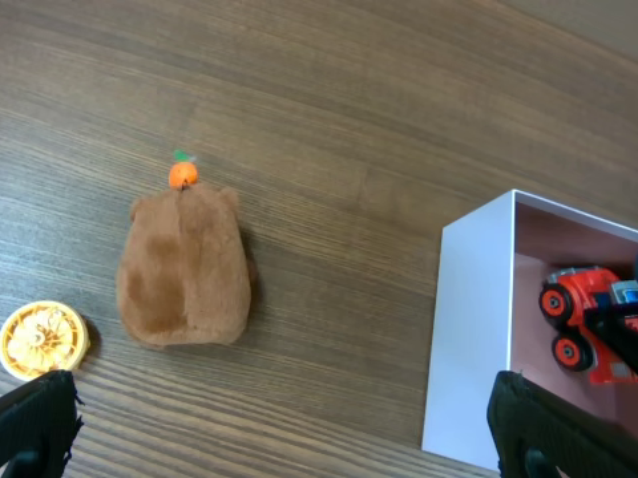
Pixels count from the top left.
The fingertips would come level with the plush located at 182,274 after a forward move of 14.6 centimeters.
To be level with the small yellow disc located at 43,337, the gripper must still advance 14.6 centimeters.
In the gripper's forward direction, the gap from the tips to the red toy car located at 572,287 measures 23.9 centimeters.
Measured sideways from the fingers, the position of the small yellow disc located at 43,337 is 15.4 centimeters to the left.
